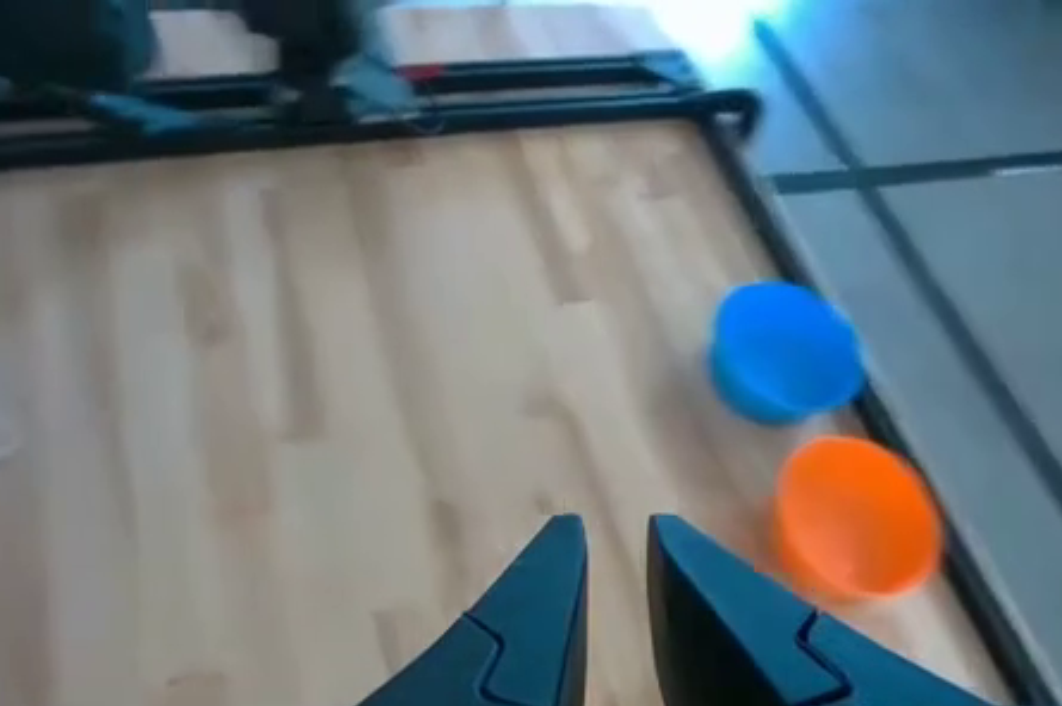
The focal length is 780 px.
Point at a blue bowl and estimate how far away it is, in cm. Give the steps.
Position in the image: (783, 356)
Endpoints: (709, 353), (857, 353)
Size in the image = 857 - 709 = 148 px
True size ≈ 12.1 cm
Depth = focal length · true size / size in the image = 780 · 12.1 / 148 = 63.8 cm
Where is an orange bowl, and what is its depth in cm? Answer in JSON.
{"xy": [857, 521], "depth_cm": 58.0}
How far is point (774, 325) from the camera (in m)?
0.64
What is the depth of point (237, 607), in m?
0.47
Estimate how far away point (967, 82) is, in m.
2.59
